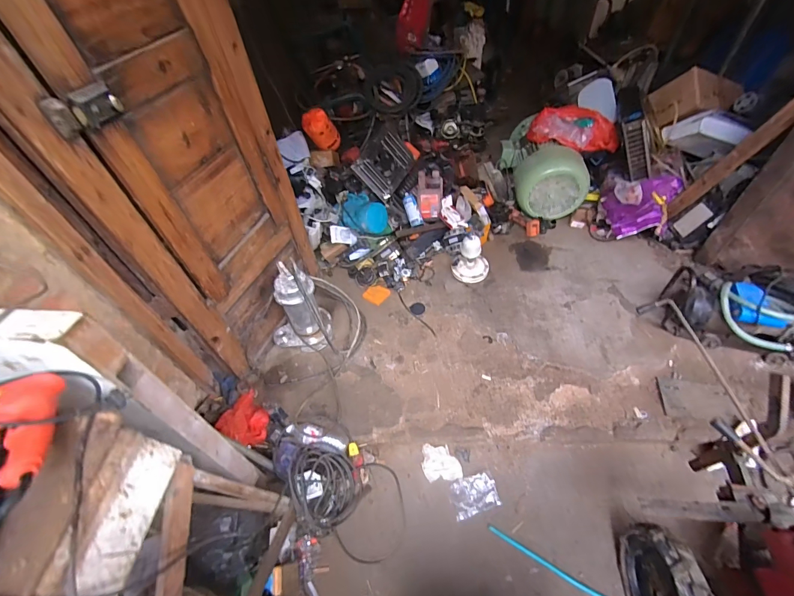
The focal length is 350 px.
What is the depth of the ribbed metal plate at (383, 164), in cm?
169.4
